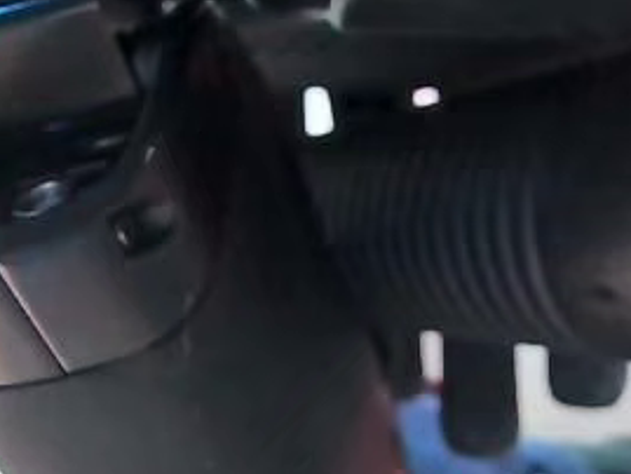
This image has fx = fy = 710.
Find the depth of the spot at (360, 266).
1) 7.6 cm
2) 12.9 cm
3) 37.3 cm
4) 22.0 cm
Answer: 1) 7.6 cm
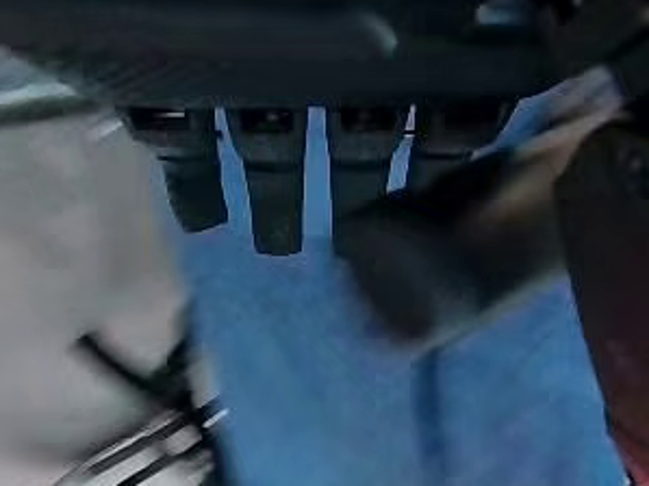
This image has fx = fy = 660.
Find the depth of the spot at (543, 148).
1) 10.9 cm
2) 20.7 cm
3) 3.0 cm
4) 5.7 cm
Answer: 1) 10.9 cm
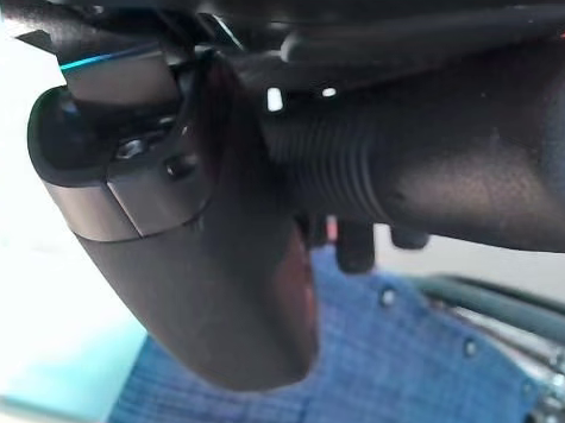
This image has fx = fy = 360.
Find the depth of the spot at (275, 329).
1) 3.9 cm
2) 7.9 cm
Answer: 2) 7.9 cm
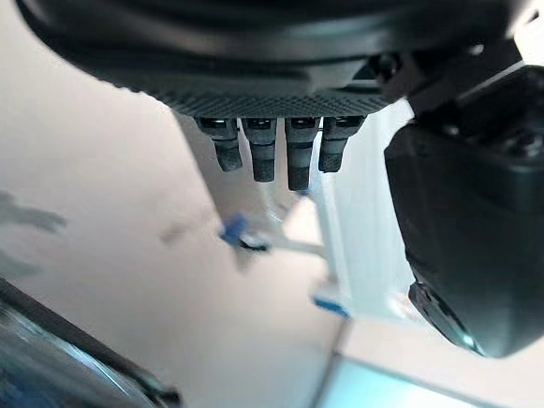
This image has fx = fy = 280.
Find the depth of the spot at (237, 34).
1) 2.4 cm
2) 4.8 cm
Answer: 2) 4.8 cm
